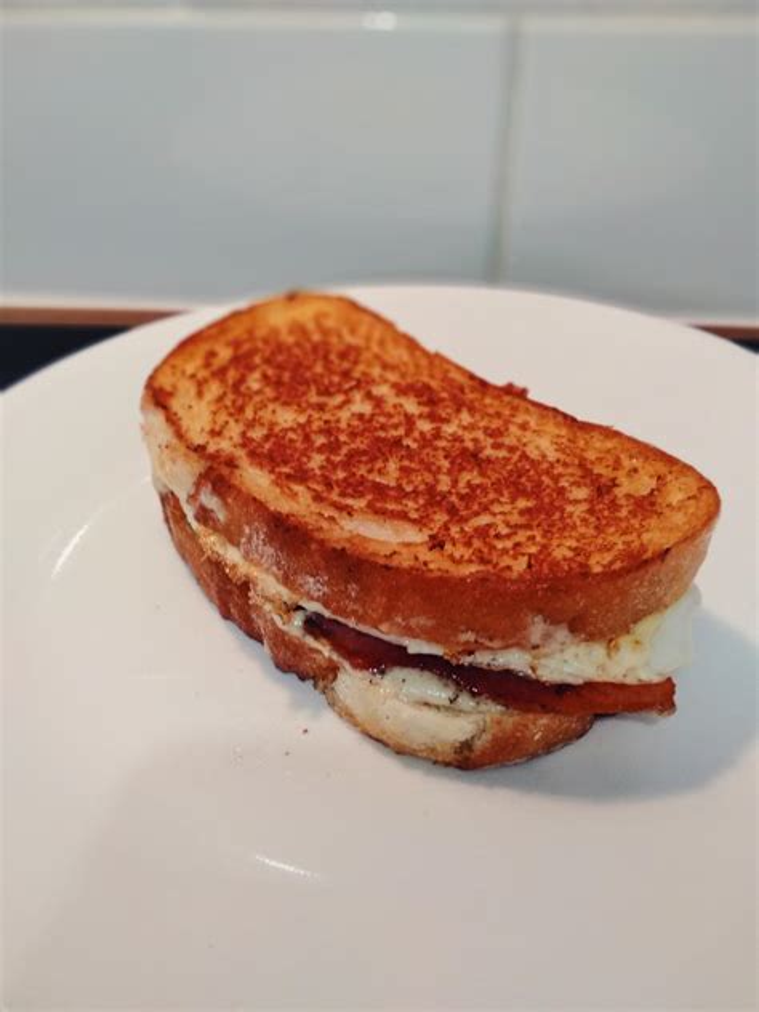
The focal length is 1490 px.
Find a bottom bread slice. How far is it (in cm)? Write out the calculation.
Position in the image: (365, 687)
Edges: (164, 514), (522, 761)
Size in the image = √((522 - 164)² + (761 - 514)²) = 435 px
Physical size ≈ 8.9 cm
Distance = focal length × physical size / size in the image = 1490 × 8.9 / 435 = 30.5 cm
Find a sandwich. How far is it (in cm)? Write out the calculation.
Position in the image: (425, 534)
Edges: (146, 385), (674, 668)
Size in the image = √((674 - 146)² + (668 - 385)²) = 599 px
Physical size ≈ 12.7 cm
Distance = focal length × physical size / size in the image = 1490 × 12.7 / 599 = 31.6 cm
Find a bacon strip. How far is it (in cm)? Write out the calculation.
Position in the image: (493, 681)
Edges: (305, 626), (670, 710)
Size in the image = √((670 - 305)² + (710 - 626)²) = 375 px
Physical size ≈ 7.6 cm
Distance = focal length × physical size / size in the image = 1490 × 7.6 / 375 = 30.2 cm
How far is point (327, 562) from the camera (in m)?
0.307
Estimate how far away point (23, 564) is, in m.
0.341
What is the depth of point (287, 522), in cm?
31.2
